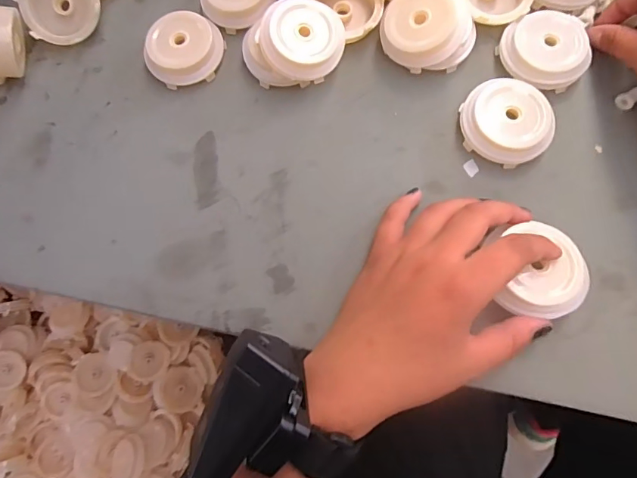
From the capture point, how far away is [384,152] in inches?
11.96

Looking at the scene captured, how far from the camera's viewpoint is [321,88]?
31.5 centimetres

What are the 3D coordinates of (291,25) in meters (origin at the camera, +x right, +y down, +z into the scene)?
(-0.018, -0.145, 0.285)

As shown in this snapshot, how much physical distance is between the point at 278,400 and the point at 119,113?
0.23 meters

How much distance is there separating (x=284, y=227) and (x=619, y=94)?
0.806 feet

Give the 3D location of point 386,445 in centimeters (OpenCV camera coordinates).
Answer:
(5.1, 15.4, 36.5)

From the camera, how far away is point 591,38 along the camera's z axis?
30.4 centimetres

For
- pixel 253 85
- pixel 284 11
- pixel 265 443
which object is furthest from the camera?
pixel 253 85

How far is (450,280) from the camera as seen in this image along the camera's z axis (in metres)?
0.23

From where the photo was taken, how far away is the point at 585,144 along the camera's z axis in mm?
301

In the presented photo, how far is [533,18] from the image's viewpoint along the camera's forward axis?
0.30m

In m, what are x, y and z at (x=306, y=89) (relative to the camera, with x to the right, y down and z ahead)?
(-0.009, -0.110, 0.315)

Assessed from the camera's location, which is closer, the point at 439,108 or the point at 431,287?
the point at 431,287

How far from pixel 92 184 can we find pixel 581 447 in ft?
1.48

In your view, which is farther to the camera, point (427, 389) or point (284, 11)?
point (284, 11)

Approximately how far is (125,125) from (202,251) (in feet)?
0.37

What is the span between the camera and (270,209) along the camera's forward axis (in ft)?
0.98

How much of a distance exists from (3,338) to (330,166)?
683mm

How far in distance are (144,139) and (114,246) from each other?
0.258 feet

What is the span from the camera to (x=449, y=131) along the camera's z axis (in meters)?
0.30

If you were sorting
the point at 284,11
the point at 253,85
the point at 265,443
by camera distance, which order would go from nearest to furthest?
the point at 265,443 < the point at 284,11 < the point at 253,85

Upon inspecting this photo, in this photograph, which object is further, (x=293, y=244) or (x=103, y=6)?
(x=103, y=6)

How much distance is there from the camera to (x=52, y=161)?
1.019 feet
